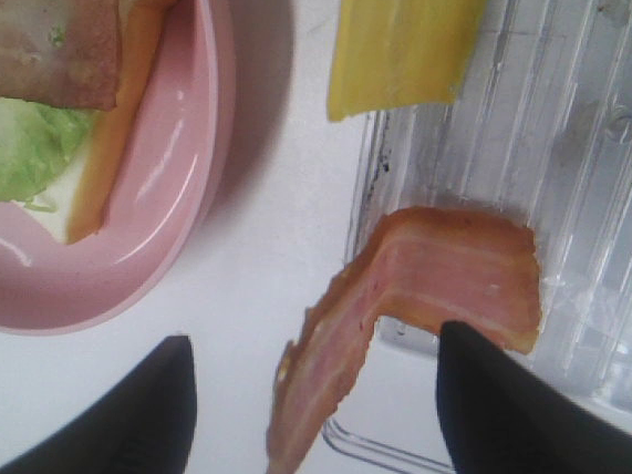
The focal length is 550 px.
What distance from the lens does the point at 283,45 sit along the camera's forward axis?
0.608 ft

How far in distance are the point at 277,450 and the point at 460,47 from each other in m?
0.119

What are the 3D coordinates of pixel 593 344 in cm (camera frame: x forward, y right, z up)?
(18.9, 9.3, -3.6)

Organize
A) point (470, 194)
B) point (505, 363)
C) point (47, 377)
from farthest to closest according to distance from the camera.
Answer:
point (47, 377), point (470, 194), point (505, 363)

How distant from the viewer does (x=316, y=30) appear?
181 millimetres

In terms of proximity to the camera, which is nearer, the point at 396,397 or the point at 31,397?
the point at 396,397

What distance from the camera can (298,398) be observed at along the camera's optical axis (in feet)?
0.412

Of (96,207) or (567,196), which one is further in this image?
(96,207)

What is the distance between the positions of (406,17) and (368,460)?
182 mm

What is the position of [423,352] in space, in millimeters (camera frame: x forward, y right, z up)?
(209, 40, -43)

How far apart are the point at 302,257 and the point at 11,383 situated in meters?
0.177

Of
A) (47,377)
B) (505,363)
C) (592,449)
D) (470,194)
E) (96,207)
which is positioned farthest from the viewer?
(47,377)

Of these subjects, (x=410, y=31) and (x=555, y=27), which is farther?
(x=555, y=27)

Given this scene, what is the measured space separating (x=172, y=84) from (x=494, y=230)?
0.121 meters

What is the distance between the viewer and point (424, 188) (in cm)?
18.6

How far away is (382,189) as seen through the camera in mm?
192

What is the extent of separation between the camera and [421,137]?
0.592ft

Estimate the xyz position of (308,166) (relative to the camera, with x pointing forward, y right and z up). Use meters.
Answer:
(0.197, -0.003, 0.025)

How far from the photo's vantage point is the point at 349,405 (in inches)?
8.94

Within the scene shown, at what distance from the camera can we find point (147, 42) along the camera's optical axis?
183 mm

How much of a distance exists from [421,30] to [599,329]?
0.397ft

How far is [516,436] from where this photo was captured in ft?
0.273

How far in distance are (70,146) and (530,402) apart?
0.166 m
